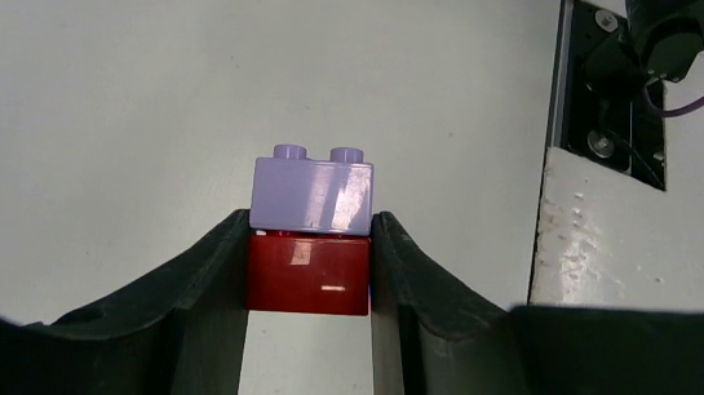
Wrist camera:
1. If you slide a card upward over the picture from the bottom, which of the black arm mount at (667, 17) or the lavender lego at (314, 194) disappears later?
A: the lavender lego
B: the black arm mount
B
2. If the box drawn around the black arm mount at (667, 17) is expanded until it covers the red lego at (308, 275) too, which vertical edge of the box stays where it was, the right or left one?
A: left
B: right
B
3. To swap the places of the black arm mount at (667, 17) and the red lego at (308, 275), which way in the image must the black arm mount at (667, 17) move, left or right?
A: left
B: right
A
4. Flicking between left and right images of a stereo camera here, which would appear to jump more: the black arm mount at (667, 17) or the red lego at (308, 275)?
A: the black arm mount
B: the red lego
B
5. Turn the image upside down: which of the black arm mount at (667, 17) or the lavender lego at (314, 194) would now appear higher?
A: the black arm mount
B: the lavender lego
B
